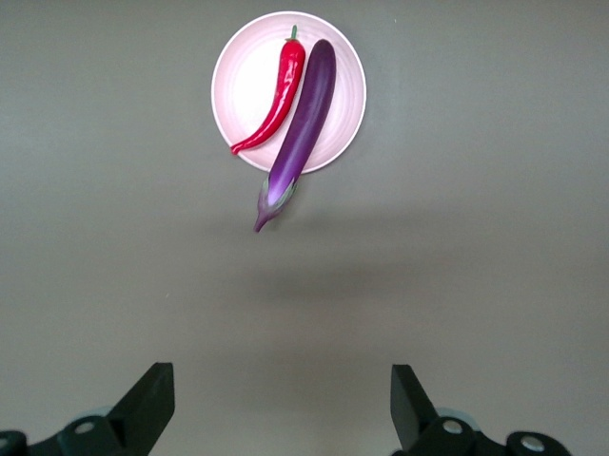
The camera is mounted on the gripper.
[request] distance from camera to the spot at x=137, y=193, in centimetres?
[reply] 53.0 cm
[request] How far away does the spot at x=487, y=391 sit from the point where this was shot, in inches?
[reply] 22.0 in
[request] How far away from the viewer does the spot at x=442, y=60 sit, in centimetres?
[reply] 46.7 cm
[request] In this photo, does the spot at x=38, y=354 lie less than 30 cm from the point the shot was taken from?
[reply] No
